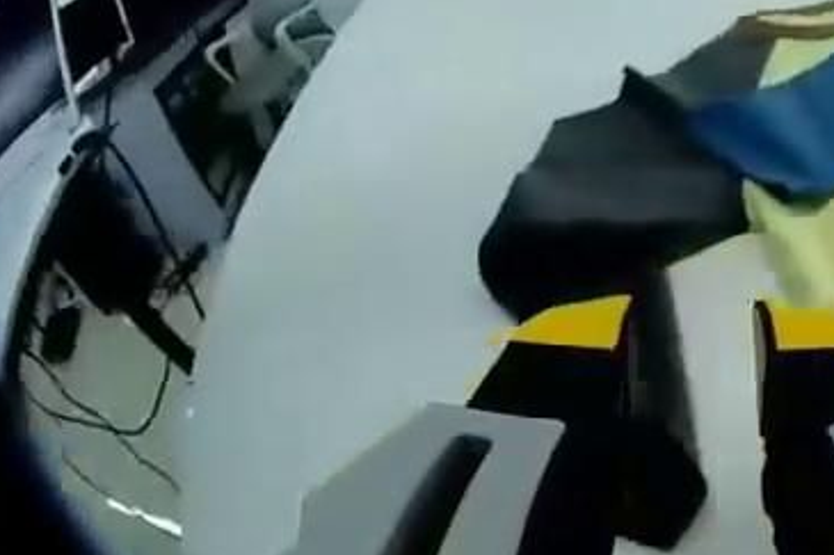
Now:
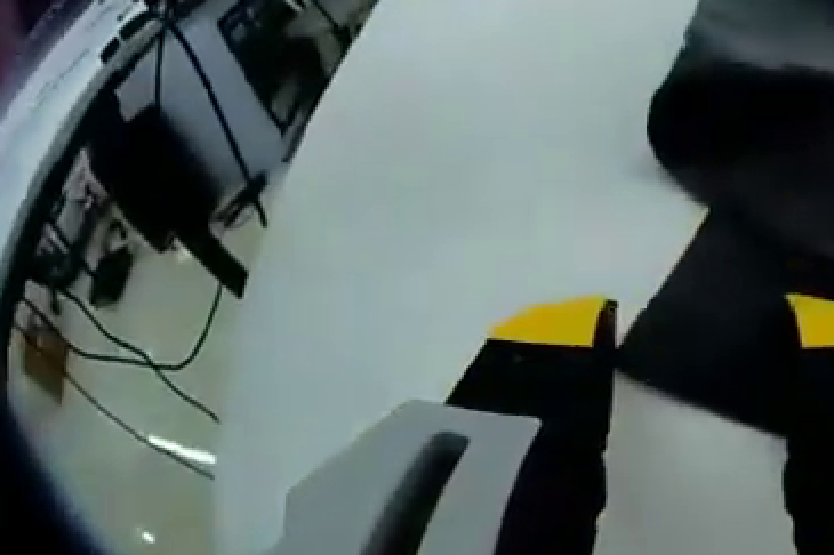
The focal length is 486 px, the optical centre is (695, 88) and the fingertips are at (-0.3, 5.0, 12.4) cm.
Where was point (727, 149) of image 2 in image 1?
[549, 288]
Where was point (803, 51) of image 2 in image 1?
[610, 200]
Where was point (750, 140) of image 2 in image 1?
[560, 279]
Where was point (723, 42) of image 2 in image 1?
[538, 195]
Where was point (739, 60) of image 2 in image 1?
[542, 218]
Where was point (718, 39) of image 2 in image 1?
[535, 192]
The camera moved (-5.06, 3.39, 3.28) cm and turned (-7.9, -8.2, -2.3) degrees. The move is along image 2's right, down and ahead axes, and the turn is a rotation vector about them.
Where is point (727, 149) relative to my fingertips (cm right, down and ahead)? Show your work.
In image 1: (549, 288)
Lens distortion: too large to triangulate
Estimated depth: about 17.1 cm
Right of the camera = (x - centre x) * depth / focal length = (727 - 695) * 17.1 / 486 = 1.1 cm
Down from the camera = (y - centre y) * depth / focal length = (149 - 88) * 17.1 / 486 = 2.1 cm
From the fingertips = (right, down, depth) - fingertips = (1.1, 2.1, 17.1) - (-0.3, 5.0, 12.4) = (1.4, -2.9, 4.7) cm
Between the fingers? no
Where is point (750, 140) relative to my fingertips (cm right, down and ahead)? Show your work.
In image 1: (560, 279)
Lens distortion: too large to triangulate
Estimated depth: about 17.1 cm
Right of the camera = (x - centre x) * depth / focal length = (750 - 695) * 17.1 / 486 = 1.9 cm
Down from the camera = (y - centre y) * depth / focal length = (140 - 88) * 17.1 / 486 = 1.8 cm
From the fingertips = (right, down, depth) - fingertips = (1.9, 1.8, 17.1) - (-0.3, 5.0, 12.4) = (2.2, -3.2, 4.7) cm
Between the fingers? no
